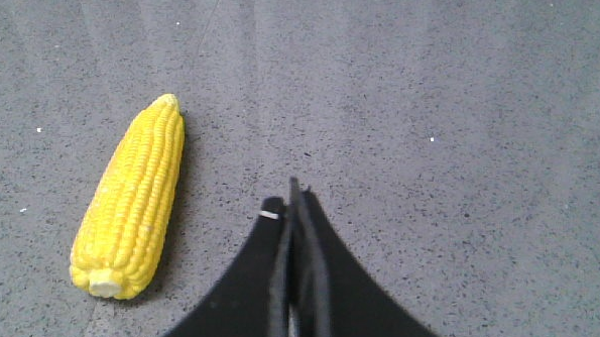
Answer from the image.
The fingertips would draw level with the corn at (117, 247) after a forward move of 134 mm.
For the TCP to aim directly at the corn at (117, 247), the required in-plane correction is 97 mm left and 106 mm down.
